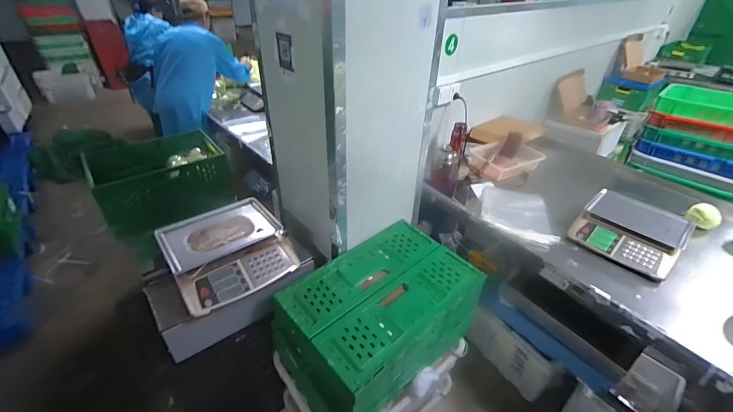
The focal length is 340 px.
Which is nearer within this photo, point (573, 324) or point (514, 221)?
point (573, 324)

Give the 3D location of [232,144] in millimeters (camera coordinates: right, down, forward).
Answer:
(-896, -412, 2256)

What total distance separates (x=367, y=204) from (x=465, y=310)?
0.52m

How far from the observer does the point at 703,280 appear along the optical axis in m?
1.49

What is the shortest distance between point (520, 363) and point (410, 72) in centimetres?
144.7

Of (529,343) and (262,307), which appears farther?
(529,343)

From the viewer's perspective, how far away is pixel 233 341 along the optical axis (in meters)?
1.15

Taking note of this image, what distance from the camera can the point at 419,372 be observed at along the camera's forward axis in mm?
1134

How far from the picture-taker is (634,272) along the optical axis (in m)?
1.30

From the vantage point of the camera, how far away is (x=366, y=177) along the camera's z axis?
122.9 cm

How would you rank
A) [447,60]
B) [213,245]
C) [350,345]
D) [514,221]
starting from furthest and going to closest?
1. [447,60]
2. [514,221]
3. [213,245]
4. [350,345]

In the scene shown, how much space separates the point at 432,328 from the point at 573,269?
0.69m

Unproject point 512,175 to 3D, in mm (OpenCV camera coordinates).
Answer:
(830, -176, 1929)

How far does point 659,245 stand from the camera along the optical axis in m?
1.32

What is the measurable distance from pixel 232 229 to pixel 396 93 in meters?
0.70

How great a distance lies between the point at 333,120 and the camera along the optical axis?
928mm

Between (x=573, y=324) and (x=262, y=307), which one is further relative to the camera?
(x=573, y=324)

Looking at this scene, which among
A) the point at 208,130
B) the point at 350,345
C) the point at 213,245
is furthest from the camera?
the point at 208,130

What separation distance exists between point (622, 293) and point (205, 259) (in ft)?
4.80

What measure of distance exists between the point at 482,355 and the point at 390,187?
111.8 cm

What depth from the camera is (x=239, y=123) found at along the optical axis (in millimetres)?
2633

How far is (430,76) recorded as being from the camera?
111.3 centimetres

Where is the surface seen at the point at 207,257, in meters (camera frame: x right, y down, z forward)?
(-0.490, 0.159, 1.038)
